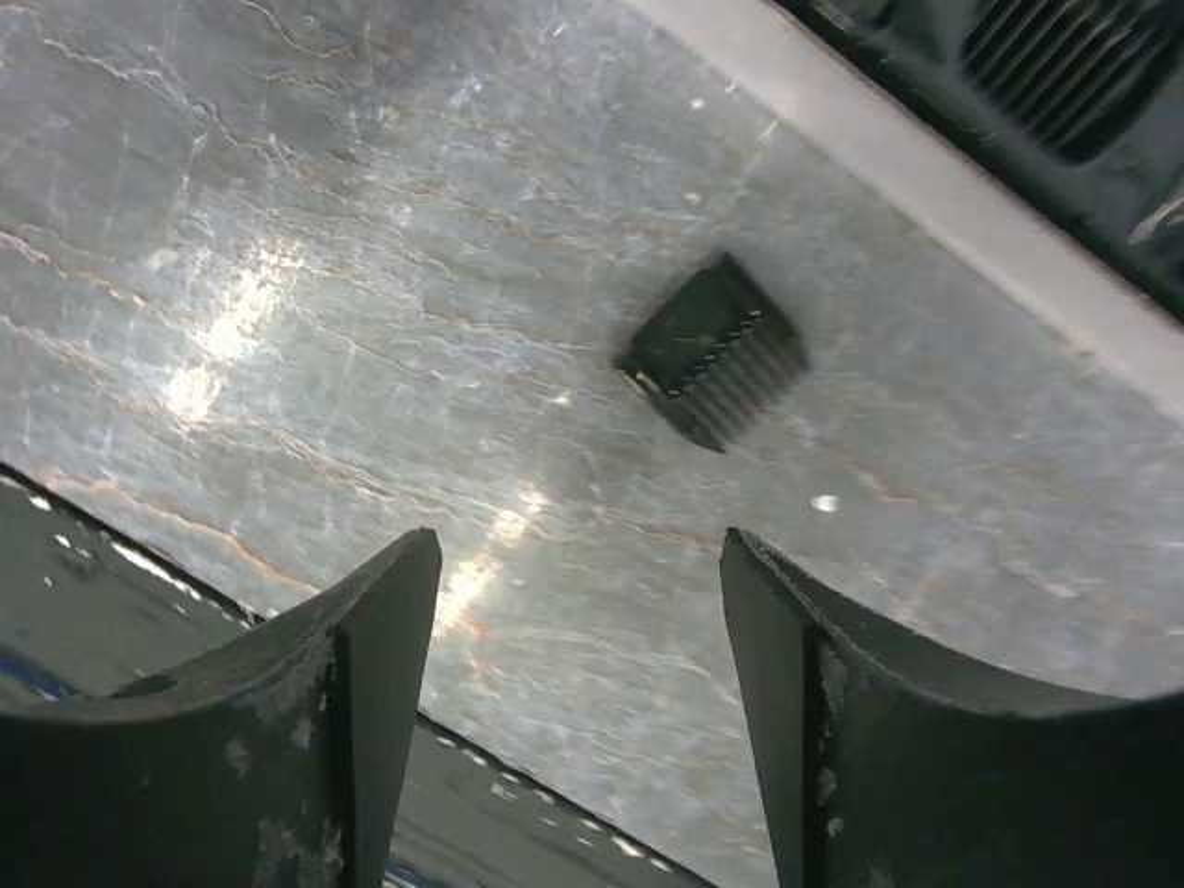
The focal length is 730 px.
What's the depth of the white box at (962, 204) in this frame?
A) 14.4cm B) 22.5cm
B
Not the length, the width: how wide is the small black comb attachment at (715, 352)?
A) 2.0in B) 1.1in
A
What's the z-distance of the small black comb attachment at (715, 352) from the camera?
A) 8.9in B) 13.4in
A
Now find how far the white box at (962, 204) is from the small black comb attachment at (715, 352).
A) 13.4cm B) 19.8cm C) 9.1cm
C
